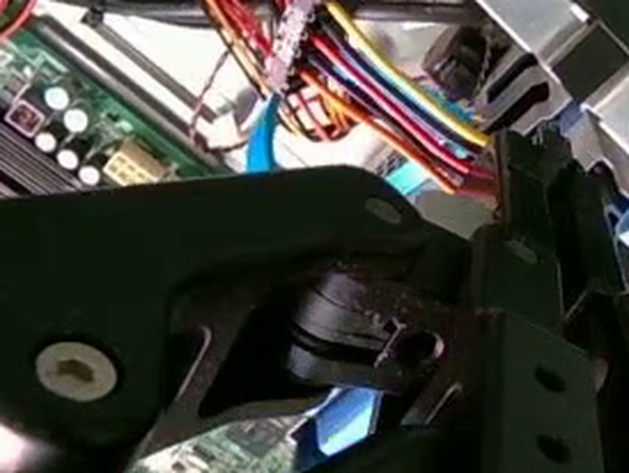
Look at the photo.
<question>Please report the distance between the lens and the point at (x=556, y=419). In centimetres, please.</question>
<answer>8.5 cm</answer>
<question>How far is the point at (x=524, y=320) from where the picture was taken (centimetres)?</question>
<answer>9.9 cm</answer>
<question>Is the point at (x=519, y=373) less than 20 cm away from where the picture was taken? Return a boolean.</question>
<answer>true</answer>
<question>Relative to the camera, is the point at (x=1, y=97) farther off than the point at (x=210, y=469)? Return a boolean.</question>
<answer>false</answer>
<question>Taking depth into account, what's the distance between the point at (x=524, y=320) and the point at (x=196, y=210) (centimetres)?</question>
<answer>3.8 cm</answer>
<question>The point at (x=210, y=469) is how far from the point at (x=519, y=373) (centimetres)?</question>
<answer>35.6 cm</answer>
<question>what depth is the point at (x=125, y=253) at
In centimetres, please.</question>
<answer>9.0 cm</answer>
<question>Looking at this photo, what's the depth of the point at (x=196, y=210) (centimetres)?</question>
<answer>10.1 cm</answer>
